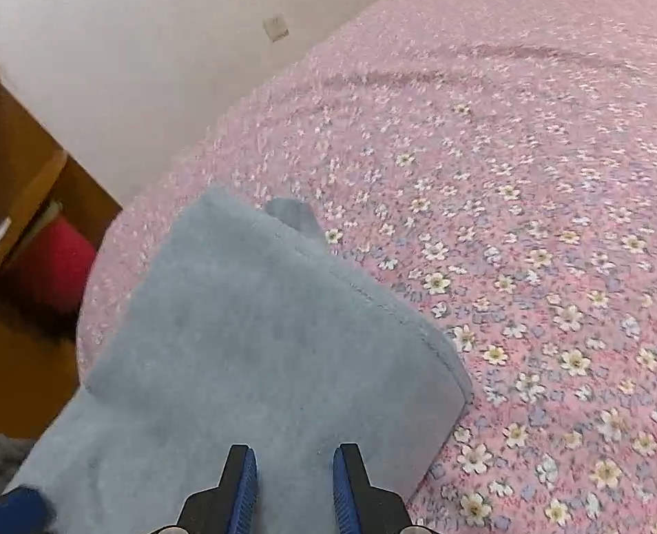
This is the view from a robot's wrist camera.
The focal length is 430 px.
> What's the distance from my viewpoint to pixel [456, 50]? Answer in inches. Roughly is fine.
Roughly 13 inches.
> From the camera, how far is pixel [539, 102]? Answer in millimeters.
The depth is 240 millimeters.
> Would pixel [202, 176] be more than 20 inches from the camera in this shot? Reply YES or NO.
NO
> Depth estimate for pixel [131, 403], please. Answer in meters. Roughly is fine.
The depth is 0.15 meters.
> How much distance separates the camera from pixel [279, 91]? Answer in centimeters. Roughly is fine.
Somewhere near 39 centimeters.
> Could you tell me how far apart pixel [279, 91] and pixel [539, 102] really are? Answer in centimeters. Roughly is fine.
24 centimeters
